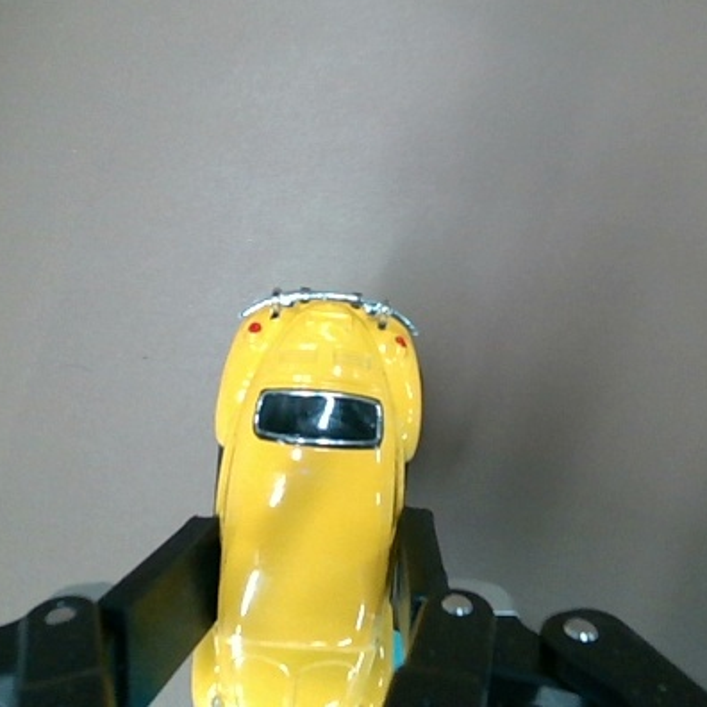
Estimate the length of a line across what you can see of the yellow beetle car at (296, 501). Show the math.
Real size ≈ 4.0 cm
Opposite edges: (216, 494), (399, 511)
Size in the image = √((399 − 216)² + (511 − 494)²) = 184 px
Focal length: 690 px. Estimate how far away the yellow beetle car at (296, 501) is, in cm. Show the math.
Distance = focal length × real size / size in the image = 690 × 4.0 / 184 = 15.0 cm
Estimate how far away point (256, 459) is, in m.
0.146
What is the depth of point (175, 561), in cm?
13.4
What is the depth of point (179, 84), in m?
0.342
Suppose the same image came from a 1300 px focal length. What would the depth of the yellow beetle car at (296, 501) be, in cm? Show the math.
Distance = focal length × real size / size in the image = 1300 × 4.0 / 184 = 28.3 cm
